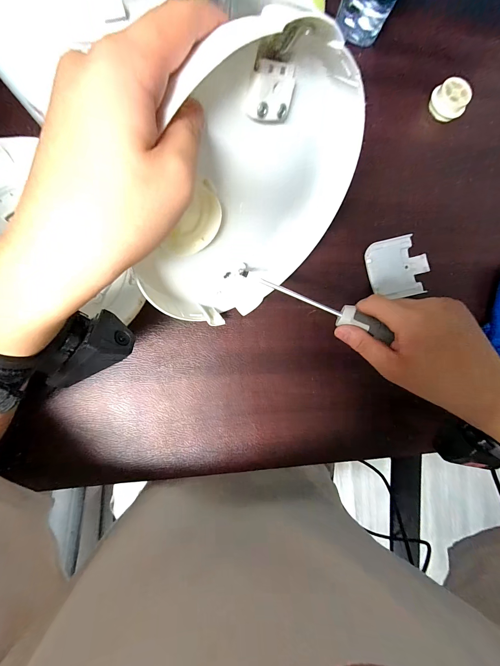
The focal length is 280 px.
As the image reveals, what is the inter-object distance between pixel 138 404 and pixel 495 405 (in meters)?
0.310

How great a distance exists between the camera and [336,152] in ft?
0.777

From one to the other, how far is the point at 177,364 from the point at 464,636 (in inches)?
11.78

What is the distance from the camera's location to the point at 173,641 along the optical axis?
0.167 m

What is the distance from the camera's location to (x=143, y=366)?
29.8 cm

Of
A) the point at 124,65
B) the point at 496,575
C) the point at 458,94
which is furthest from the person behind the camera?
the point at 458,94

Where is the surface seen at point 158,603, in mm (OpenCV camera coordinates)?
(-60, 178, 184)

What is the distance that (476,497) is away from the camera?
37.1 centimetres

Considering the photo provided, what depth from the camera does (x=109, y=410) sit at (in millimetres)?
290

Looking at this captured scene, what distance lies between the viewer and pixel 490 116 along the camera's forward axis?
534mm

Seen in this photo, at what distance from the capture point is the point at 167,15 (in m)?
0.112

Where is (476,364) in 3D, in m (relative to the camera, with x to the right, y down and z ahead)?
(0.166, 0.023, 0.205)

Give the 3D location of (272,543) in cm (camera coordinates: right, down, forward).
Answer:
(2.0, 19.2, 25.6)

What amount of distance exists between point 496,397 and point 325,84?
24.5cm

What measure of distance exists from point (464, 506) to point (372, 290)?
0.325 meters

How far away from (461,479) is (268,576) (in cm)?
31.7

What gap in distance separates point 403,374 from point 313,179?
0.190 m

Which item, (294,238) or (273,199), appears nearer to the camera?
(273,199)

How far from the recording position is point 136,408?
0.968 ft

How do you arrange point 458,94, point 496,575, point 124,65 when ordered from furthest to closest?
point 458,94 → point 496,575 → point 124,65

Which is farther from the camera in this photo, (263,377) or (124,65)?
(263,377)

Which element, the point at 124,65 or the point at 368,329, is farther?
the point at 368,329

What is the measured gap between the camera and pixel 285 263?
1.024 feet
